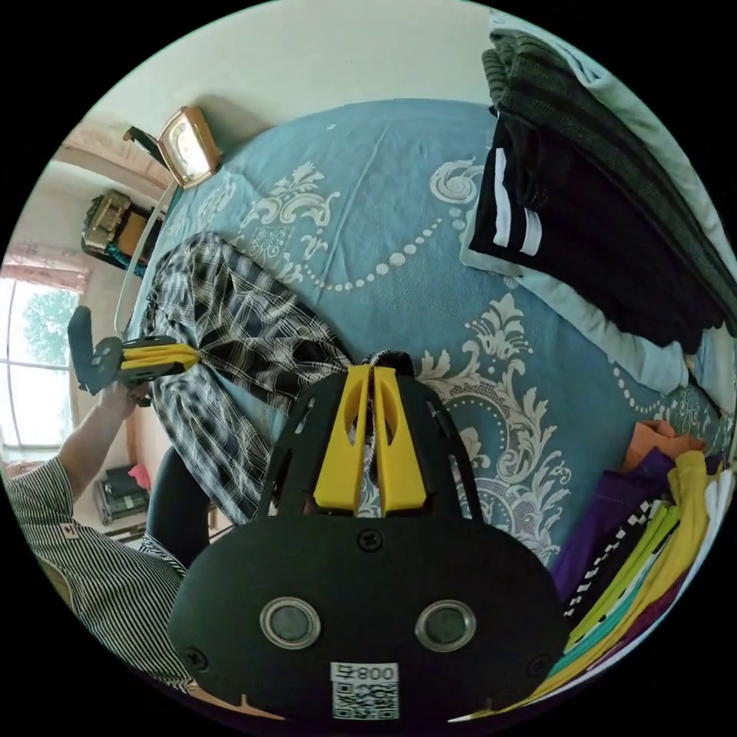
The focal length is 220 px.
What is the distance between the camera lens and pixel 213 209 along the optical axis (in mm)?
387

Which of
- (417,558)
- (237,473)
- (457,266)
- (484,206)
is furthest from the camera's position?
(237,473)

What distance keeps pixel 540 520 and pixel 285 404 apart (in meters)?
0.327

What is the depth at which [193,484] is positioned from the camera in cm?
37.1

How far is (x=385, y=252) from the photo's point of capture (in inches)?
8.96

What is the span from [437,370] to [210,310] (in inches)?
16.08

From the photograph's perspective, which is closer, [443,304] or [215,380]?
[443,304]

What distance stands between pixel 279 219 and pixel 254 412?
0.315 meters

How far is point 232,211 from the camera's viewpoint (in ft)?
1.132

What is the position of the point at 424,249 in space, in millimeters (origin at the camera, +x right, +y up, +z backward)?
(59, 139, -212)

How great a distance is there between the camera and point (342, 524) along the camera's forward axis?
0.156ft

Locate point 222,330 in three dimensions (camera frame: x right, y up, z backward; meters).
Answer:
(-0.252, 0.075, -0.311)

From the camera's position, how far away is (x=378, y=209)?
232mm

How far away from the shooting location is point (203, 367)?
328mm

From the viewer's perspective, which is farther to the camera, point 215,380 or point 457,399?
point 215,380

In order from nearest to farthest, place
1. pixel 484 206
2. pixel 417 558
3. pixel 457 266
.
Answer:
pixel 417 558, pixel 484 206, pixel 457 266

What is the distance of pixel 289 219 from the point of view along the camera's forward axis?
11.12 inches

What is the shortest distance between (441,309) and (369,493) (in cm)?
21.1

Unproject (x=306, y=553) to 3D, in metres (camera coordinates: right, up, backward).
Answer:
(-0.016, -0.044, -0.041)

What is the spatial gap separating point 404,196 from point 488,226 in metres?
0.150

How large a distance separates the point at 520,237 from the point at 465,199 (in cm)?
13.5

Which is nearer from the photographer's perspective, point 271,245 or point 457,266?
point 457,266

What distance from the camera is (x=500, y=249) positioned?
13.8 cm
